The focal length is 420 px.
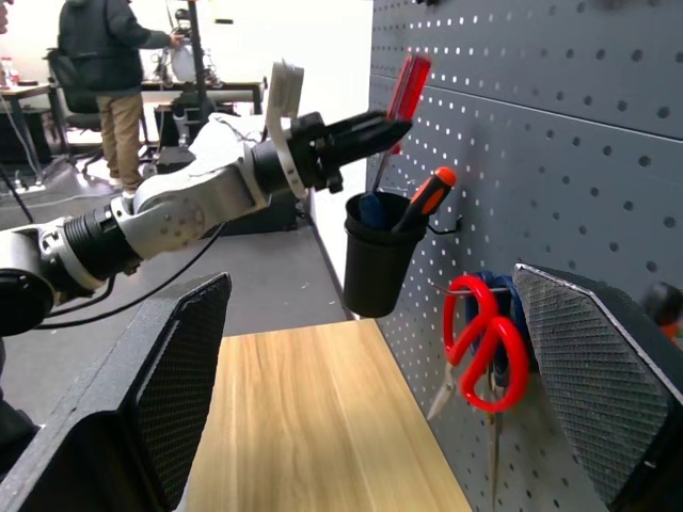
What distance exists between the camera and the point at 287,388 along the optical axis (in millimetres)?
573

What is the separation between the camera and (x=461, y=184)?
0.384m

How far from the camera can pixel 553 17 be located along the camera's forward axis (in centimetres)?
25.6

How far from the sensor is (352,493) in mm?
436

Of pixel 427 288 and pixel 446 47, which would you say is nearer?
pixel 446 47

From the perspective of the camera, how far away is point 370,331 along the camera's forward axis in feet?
2.270

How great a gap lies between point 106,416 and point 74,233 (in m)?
0.338

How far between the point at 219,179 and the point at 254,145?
4.3 centimetres

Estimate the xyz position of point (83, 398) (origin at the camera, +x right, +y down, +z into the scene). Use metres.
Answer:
(-0.036, 0.020, 0.059)

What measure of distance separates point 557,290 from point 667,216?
0.540 ft

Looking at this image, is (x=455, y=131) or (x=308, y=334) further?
(x=308, y=334)

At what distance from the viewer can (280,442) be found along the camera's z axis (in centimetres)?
49.4

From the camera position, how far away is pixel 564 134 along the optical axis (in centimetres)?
25.7

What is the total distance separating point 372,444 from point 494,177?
13.23 inches

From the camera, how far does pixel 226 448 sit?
483 millimetres

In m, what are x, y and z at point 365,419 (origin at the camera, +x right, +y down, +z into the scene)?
(0.037, 0.207, 0.525)

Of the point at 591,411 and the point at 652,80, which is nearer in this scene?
the point at 591,411
